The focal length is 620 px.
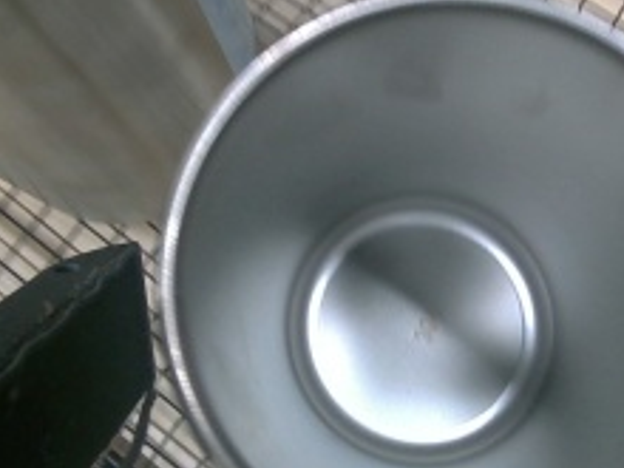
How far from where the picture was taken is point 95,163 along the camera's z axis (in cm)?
15.6

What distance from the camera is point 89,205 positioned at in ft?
0.611

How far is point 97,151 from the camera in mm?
150

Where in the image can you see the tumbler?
(7, 21)

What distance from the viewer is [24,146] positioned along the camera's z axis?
0.475 ft

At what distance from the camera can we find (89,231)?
21.4 cm

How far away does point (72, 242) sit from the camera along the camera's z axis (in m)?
0.214

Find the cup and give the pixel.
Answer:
[426, 319]

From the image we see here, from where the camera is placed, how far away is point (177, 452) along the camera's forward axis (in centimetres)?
19.4

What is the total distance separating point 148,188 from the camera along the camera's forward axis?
17.3 centimetres
